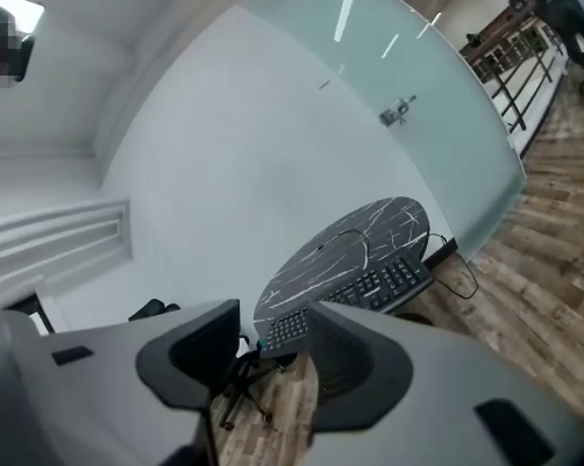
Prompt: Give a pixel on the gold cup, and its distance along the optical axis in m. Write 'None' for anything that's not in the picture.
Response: None

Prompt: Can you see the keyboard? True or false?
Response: True.

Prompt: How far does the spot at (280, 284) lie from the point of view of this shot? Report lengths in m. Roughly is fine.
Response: 0.83 m.

